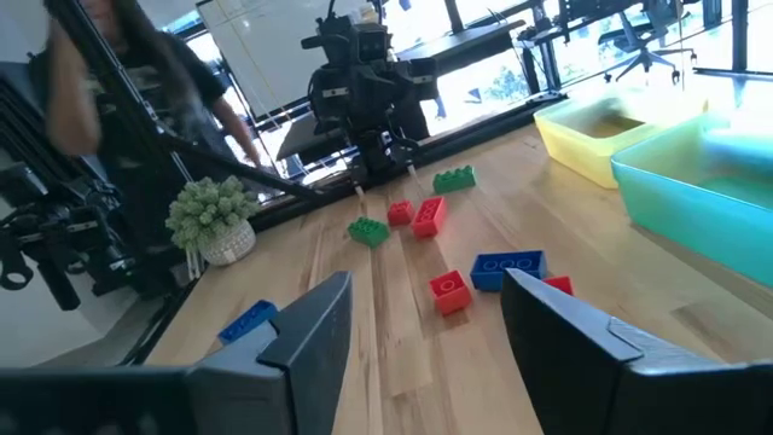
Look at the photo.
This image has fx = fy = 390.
Between the teal bin at pixel (669, 185) and the green block at pixel (368, 231), the object the gripper's fingertips would have to travel farther to reach is the green block.
The way the blue brick at pixel (527, 260) must go, vertically in the frame, to land at the teal bin at pixel (669, 185) is up.
In this photo, the way the teal bin at pixel (669, 185) must go, left or right, to reach the blue brick at pixel (527, 260) is left.
The answer for where the teal bin at pixel (669, 185) is vertically in the image relative to the red block at pixel (452, 296) is up.
For the red block at pixel (452, 296) to get to the teal bin at pixel (669, 185), it must be dragged across the image to the right.
